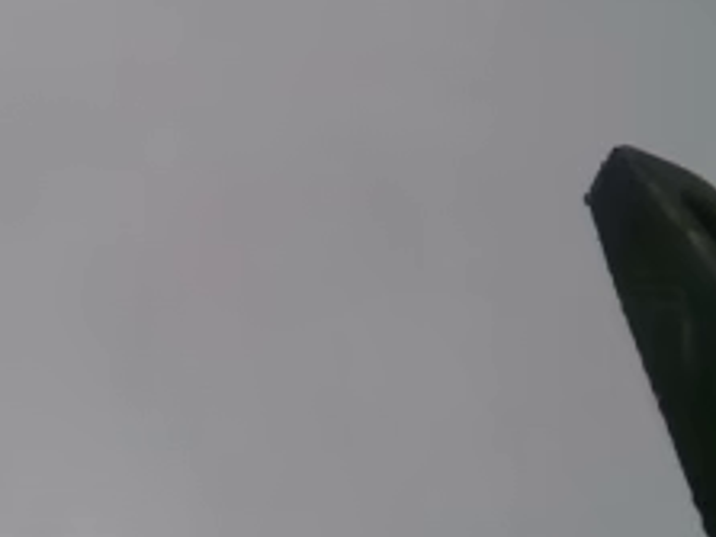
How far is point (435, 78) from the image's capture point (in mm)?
386

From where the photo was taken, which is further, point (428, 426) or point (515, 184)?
point (515, 184)

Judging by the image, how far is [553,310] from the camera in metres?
0.319

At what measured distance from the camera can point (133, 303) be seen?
287 mm

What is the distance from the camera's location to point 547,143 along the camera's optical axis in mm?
370

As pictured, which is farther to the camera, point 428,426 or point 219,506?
point 428,426

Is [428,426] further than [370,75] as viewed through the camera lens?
No

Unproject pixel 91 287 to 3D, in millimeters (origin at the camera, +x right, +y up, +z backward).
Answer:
(-75, -6, -288)

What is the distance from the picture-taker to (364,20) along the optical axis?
40.2 centimetres

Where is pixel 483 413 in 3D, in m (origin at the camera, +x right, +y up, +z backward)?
(0.030, -0.037, -0.287)

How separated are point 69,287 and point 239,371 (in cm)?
5.4

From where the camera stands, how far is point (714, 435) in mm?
107

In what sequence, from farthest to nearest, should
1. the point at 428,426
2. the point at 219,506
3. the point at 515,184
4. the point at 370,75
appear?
the point at 370,75, the point at 515,184, the point at 428,426, the point at 219,506

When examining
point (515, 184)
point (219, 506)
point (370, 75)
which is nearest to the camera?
point (219, 506)

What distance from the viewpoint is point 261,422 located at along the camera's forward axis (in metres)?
0.270

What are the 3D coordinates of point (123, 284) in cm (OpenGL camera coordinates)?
(-6.6, -0.5, -29.1)

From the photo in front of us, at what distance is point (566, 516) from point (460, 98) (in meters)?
0.162

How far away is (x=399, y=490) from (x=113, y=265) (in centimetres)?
10.0

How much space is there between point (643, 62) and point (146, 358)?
0.762 feet

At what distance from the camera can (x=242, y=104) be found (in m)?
0.356

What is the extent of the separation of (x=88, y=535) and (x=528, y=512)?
0.106 meters

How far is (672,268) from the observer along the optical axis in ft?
0.376

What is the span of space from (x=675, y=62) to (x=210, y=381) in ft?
0.765
